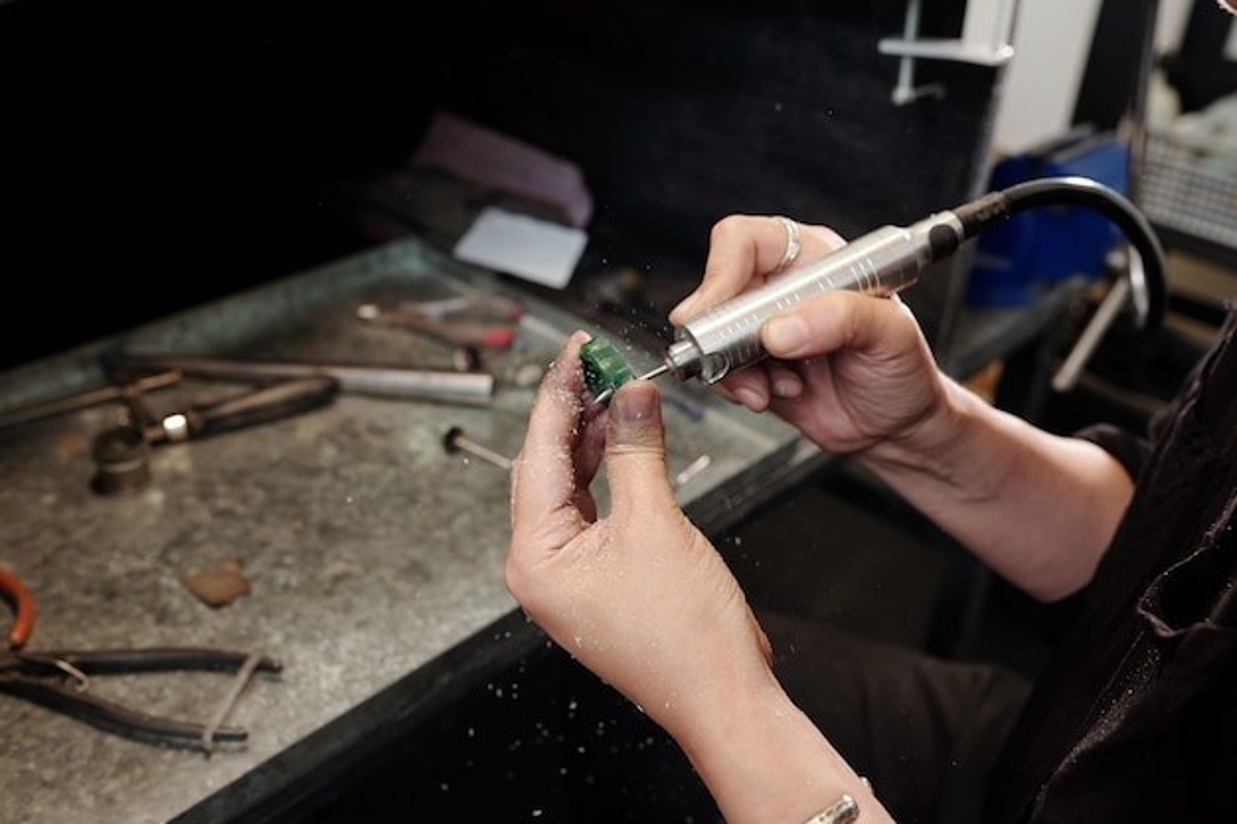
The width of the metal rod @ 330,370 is 1.7 centimetres.
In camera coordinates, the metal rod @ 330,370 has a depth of 101.3 centimetres.
